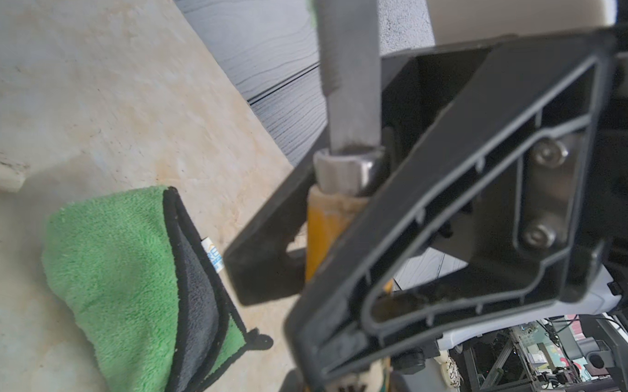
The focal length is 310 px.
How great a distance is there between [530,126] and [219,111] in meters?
0.453

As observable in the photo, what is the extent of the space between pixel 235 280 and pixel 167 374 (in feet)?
0.490

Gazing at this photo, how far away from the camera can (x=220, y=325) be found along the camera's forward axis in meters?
0.225

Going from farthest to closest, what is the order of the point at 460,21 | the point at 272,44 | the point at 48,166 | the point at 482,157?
the point at 272,44, the point at 48,166, the point at 460,21, the point at 482,157

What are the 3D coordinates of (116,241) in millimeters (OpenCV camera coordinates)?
(-121, 27, 200)

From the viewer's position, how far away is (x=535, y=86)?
0.061 m

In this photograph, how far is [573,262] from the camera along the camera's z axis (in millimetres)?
78

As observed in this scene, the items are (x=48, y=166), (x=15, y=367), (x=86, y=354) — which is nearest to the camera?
(x=15, y=367)

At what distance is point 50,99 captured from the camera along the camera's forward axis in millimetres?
273

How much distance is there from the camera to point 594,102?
0.062 m

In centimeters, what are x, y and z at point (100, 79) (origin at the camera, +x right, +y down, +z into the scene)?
(-20.9, -10.7, 32.3)

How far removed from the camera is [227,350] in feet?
0.762

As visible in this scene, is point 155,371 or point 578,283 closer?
point 578,283

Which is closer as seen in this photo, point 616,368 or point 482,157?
point 482,157

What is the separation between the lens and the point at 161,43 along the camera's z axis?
1.389ft

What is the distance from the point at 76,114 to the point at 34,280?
0.466ft

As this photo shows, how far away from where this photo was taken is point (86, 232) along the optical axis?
198 mm

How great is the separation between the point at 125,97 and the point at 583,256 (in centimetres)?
39.0

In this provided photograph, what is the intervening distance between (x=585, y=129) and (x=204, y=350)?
0.233 metres

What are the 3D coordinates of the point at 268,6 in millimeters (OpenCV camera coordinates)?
(-74, -297, 529)

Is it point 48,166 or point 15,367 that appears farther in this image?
point 48,166

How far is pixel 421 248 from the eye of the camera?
0.078 m

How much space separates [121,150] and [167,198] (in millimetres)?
129
